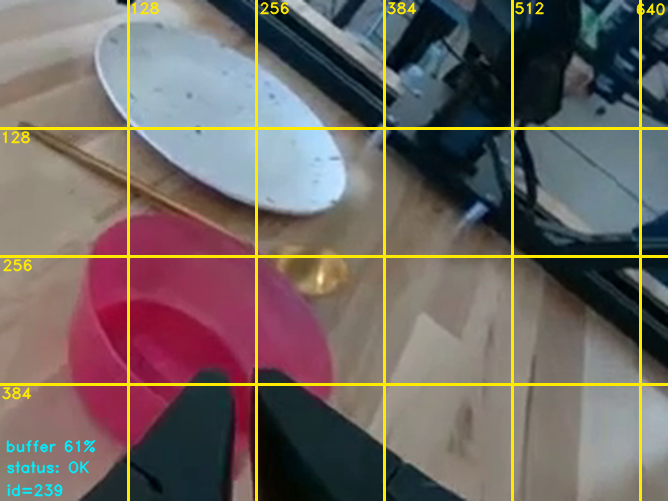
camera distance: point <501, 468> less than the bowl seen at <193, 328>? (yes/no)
no
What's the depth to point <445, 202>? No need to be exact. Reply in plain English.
That's 27 inches.
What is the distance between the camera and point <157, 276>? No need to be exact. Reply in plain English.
Point <157, 276> sits about 14 inches away.
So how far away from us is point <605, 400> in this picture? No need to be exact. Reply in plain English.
About 23 inches.
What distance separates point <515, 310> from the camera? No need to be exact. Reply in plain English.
24 inches, roughly.
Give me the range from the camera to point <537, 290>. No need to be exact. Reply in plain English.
Its depth is about 26 inches.
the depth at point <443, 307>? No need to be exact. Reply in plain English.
Looks like 21 inches.
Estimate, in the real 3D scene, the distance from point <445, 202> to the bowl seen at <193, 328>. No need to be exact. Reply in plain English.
15 inches
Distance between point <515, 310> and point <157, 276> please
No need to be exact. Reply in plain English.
About 14 inches apart.
